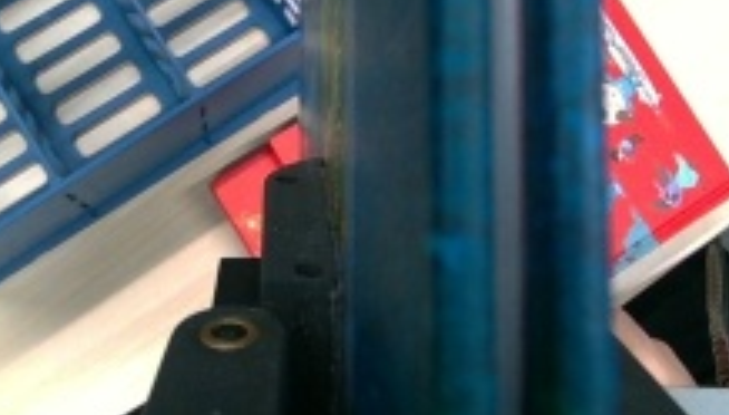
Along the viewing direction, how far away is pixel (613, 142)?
The camera is 463 mm from pixel (613, 142).
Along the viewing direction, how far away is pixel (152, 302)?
The camera is 435 mm from pixel (152, 302).
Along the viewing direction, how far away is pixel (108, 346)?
The camera is 427 mm from pixel (108, 346).
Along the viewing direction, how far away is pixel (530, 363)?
The camera is 44 mm from pixel (530, 363).
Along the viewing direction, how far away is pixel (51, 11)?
The camera is 442 mm from pixel (51, 11).
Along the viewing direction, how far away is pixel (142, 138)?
The camera is 359 mm from pixel (142, 138).
